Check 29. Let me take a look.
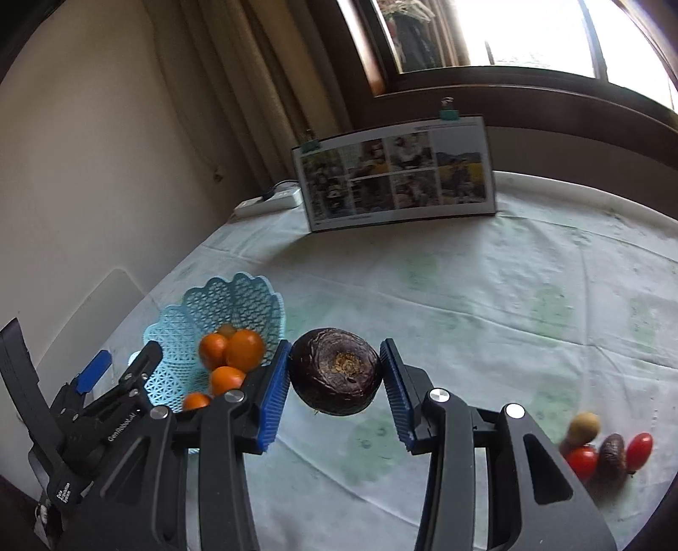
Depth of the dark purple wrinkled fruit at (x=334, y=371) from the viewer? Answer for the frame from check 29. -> approximately 9.8 centimetres
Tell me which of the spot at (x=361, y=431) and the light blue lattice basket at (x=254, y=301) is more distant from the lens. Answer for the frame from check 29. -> the light blue lattice basket at (x=254, y=301)
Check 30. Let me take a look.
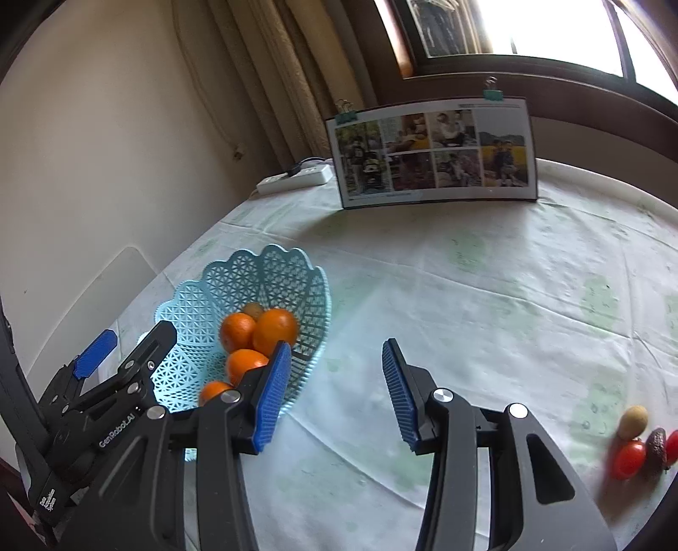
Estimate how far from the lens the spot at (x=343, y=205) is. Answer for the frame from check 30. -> approximately 39.6 centimetres
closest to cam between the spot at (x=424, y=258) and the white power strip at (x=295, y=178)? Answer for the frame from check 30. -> the spot at (x=424, y=258)
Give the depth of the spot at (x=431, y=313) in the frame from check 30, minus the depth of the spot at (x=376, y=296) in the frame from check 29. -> -6.6 centimetres
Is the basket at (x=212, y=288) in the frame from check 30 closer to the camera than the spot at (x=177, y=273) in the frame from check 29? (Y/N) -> Y
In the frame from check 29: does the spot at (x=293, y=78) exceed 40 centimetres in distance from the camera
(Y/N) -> Y
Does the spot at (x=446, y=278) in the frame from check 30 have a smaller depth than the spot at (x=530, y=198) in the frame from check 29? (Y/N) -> Y
